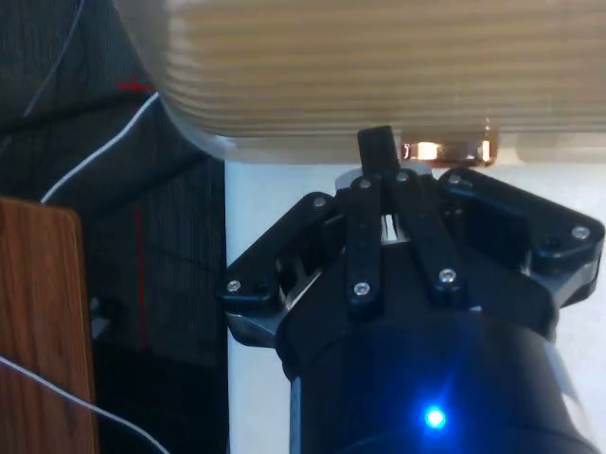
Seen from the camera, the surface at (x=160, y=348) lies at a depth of 172 cm.
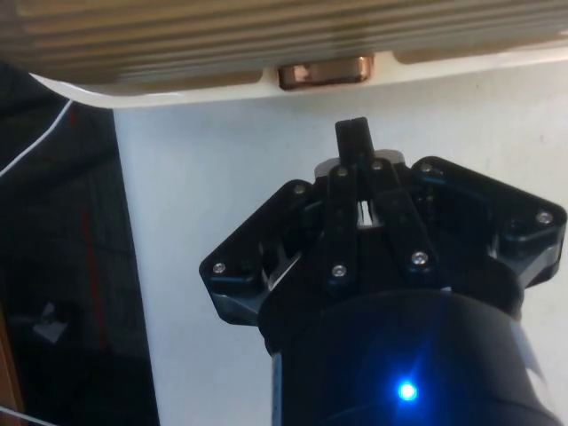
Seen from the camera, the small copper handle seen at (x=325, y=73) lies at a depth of 24 cm.
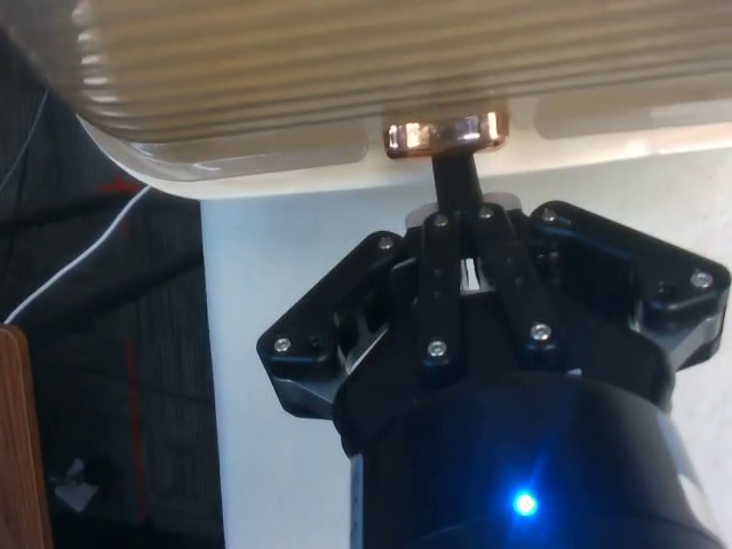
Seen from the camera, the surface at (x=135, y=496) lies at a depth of 163 cm.
